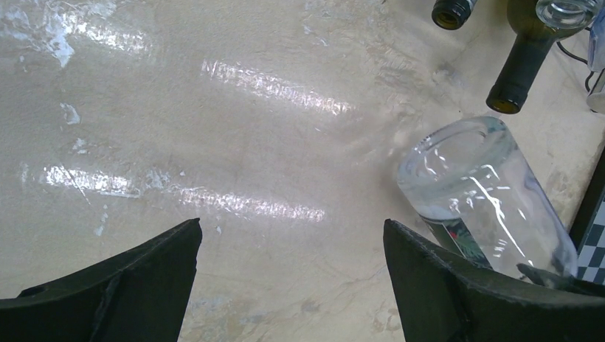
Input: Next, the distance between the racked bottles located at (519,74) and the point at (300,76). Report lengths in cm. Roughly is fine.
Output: 19 centimetres.
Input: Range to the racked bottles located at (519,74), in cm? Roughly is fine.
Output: 27 centimetres.
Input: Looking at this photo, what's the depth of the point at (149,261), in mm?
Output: 98 millimetres.
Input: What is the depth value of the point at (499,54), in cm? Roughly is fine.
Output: 35 centimetres.
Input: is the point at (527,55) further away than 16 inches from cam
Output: Nope.
